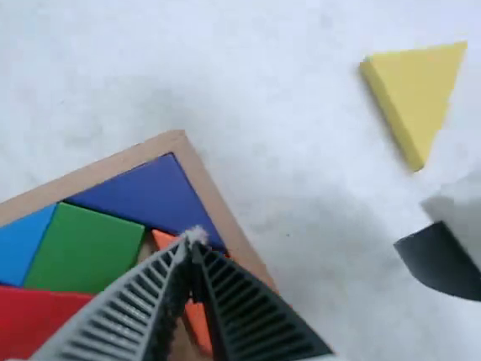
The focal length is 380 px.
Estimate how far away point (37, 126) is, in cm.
17.4
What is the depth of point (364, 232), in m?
0.174
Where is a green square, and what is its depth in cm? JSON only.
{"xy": [89, 246], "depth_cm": 14.7}
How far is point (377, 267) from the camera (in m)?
0.168
